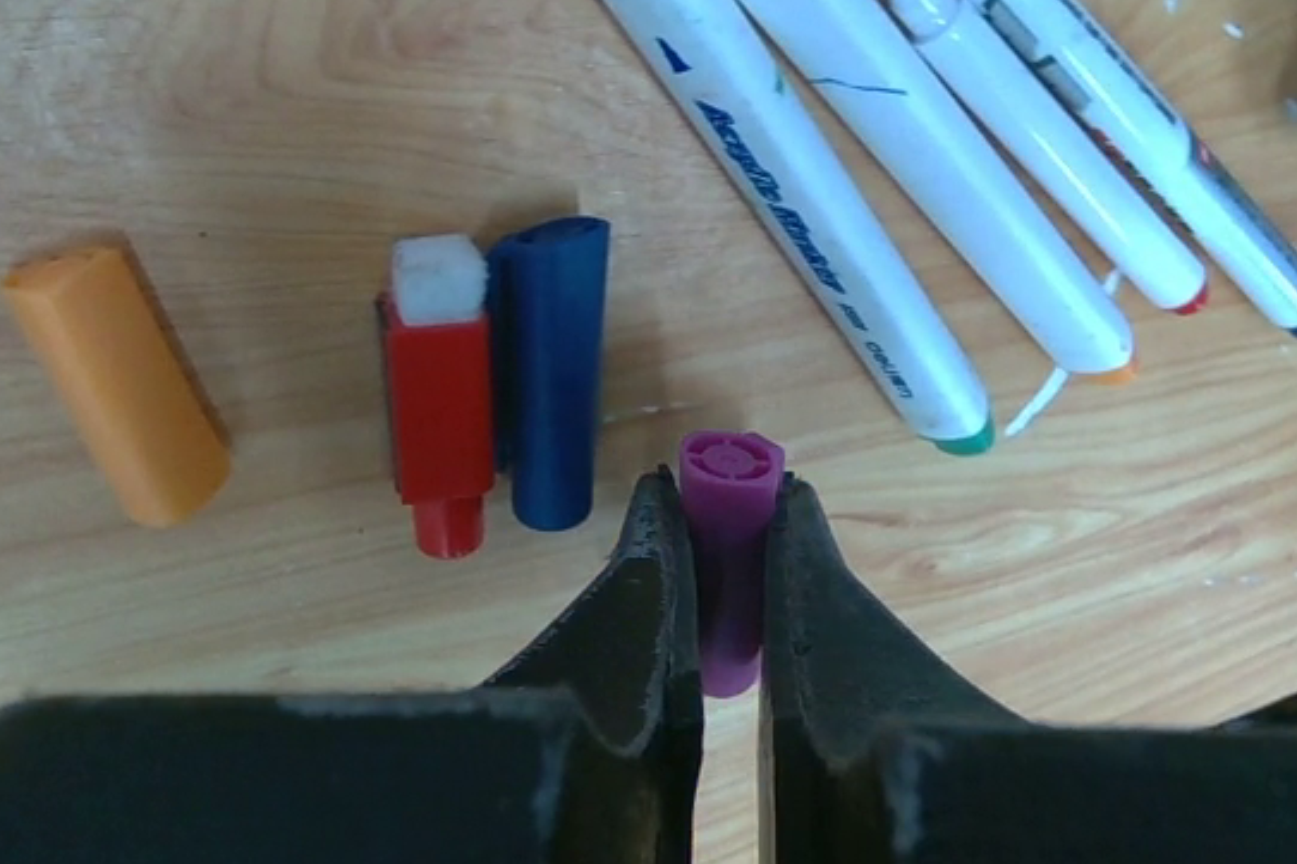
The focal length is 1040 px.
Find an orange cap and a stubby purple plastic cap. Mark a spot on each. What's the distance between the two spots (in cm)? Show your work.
Orange cap: pixel (116, 384), depth ≈ 11.1 cm
Stubby purple plastic cap: pixel (731, 484), depth ≈ 12.1 cm
Difference in the image plane ≈ 6.8 cm
Depth difference = 12.1 - 11.1 = 1.0 cm
Total distance = sqrt(difference in the image plane^2 + depth difference^2) = sqrt(6.8^2 + 1.0^2) = 6.9 cm
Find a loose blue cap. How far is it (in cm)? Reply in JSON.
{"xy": [553, 360], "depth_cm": 12.9}
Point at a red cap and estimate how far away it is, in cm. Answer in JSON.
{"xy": [441, 408], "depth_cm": 12.2}
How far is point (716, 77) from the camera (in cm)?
12.2
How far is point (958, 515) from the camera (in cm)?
18.1
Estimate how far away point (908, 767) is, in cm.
3.7
